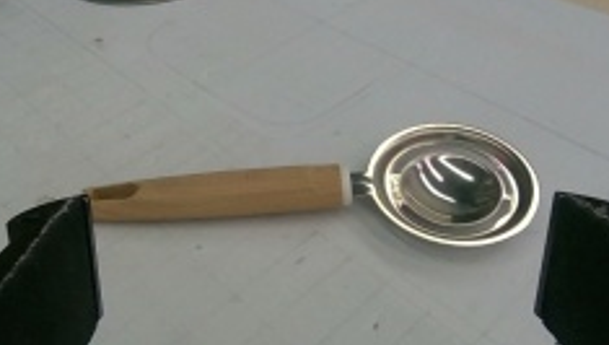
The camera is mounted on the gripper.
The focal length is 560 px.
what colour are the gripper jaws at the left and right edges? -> black
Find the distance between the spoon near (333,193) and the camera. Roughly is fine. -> 24cm
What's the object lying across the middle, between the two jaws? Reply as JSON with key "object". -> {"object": "egg separator with a wooden handle"}
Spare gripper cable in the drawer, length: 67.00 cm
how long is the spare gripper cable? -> 67.00 cm
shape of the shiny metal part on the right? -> round, with a shallow dish
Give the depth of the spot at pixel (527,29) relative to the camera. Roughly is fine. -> 36cm
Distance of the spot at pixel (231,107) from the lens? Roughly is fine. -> 31cm
